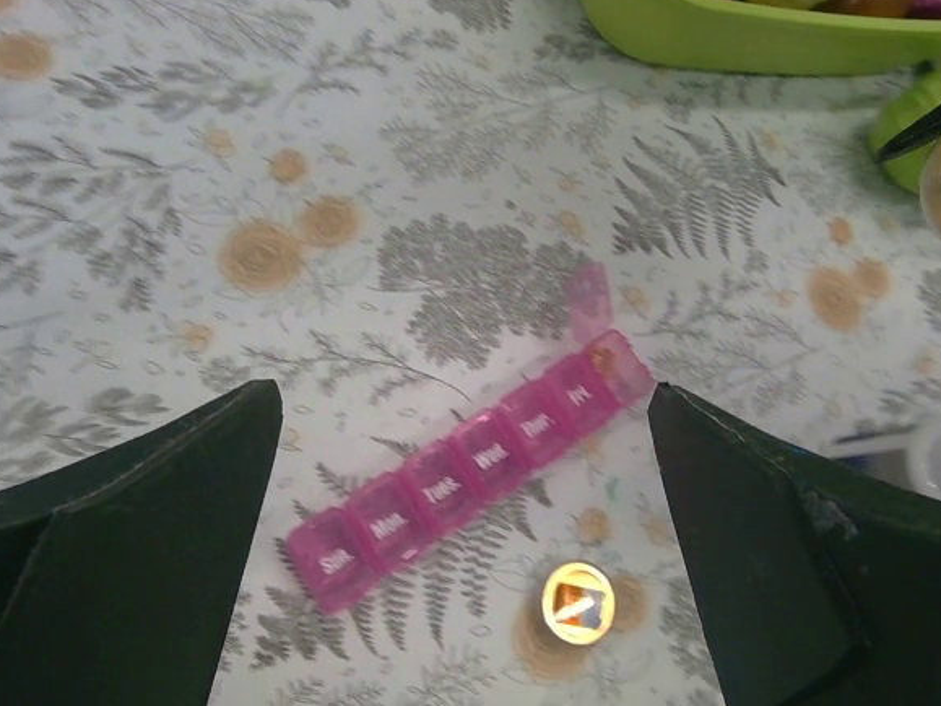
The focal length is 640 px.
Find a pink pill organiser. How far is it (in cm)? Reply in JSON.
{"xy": [395, 518], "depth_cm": 28.3}
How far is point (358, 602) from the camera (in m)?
0.29
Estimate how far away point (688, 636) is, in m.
0.33
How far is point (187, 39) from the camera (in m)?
0.35
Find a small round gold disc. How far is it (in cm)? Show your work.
Position in the image: (576, 592)
Edges: (578, 563), (578, 644)
Size in pixels = 644 − 563 = 81 px
Real size ≈ 3.6 cm
Distance = focal length × real size / size in pixels = 640 × 3.6 / 81 = 28.4 cm
